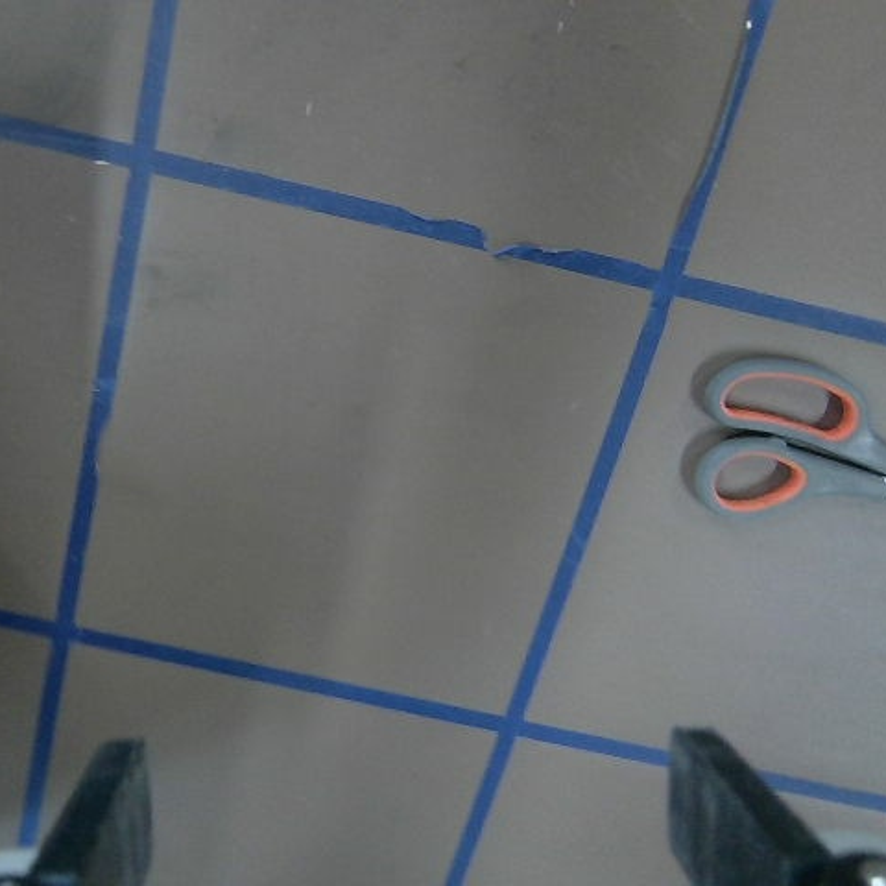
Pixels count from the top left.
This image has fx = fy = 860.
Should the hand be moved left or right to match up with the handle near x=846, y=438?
It's right for the handle near x=846, y=438.
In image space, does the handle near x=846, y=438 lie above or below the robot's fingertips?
In the picture, the handle near x=846, y=438 is above the robot's fingertips.
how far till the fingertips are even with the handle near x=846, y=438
Looks like 23.7 cm.
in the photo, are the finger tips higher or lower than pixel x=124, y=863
In the photo, the finger tips appear higher than pixel x=124, y=863.
